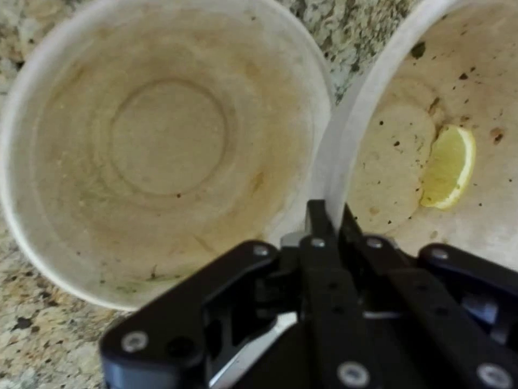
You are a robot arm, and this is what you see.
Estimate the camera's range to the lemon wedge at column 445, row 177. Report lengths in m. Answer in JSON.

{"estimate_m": 0.251}

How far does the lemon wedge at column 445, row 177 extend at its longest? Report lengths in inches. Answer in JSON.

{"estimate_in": 2.0}

